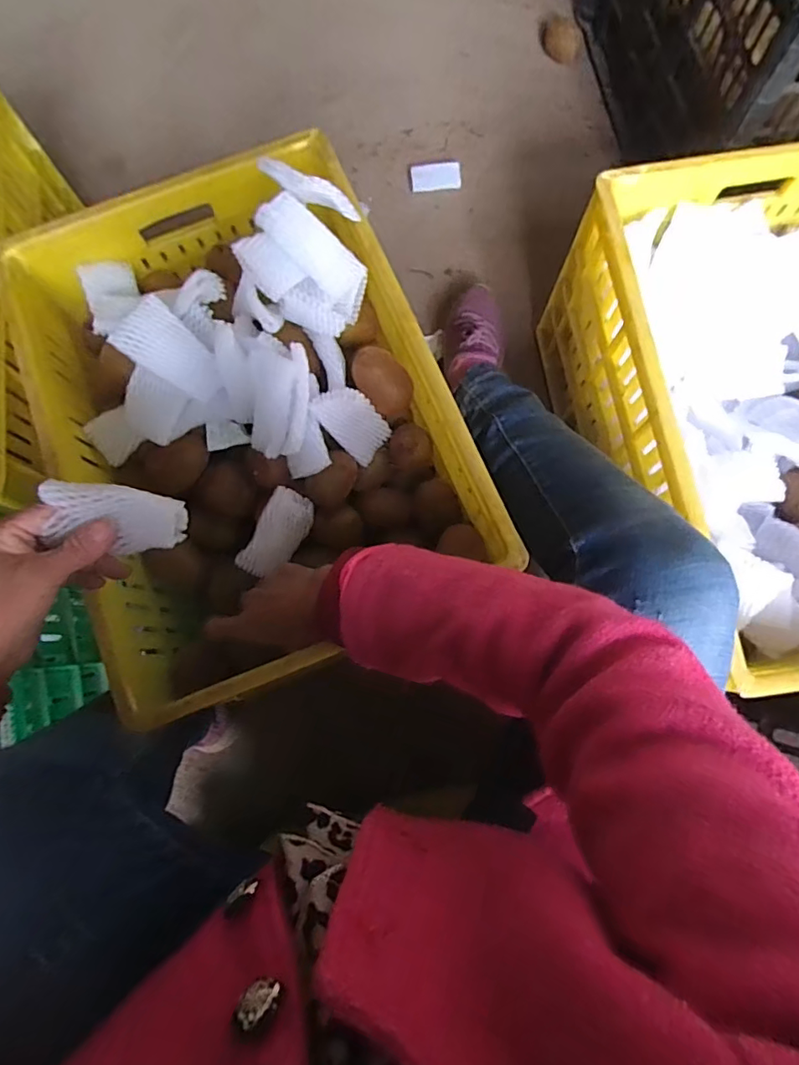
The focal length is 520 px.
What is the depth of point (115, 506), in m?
0.346
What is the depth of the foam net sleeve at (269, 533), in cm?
52.5
